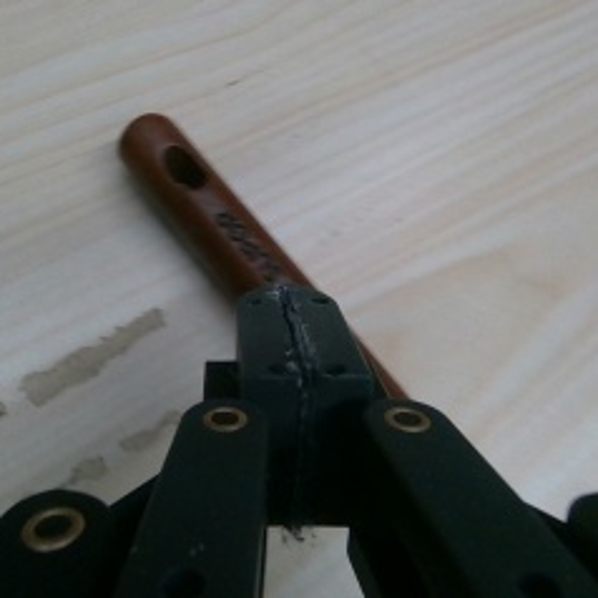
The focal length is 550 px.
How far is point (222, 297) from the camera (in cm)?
14.5
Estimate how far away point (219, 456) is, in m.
0.064
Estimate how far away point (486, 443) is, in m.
0.139
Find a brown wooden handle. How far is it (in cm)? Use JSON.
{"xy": [234, 250], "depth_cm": 12.7}
